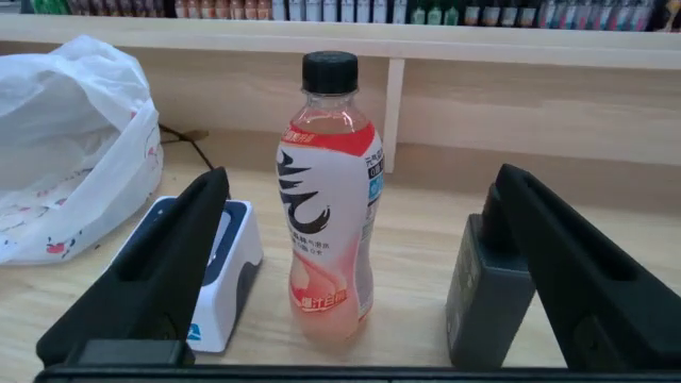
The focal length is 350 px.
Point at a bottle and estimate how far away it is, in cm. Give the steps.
Pixel: (327, 202)
Endpoints: (281, 196), (379, 196)
Size in the image = 379 - 281 = 98 px
Physical size ≈ 5.8 cm
Distance from the camera = focal length * physical size / size in the image = 350 * 5.8 / 98 = 20.7 cm
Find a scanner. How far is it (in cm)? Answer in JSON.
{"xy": [217, 270], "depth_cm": 26.3}
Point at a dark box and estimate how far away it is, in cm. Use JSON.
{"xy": [484, 293], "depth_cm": 21.3}
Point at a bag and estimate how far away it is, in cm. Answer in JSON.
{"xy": [64, 149], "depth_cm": 54.3}
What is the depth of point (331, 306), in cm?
24.6
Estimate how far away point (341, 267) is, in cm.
22.9
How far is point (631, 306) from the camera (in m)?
0.07
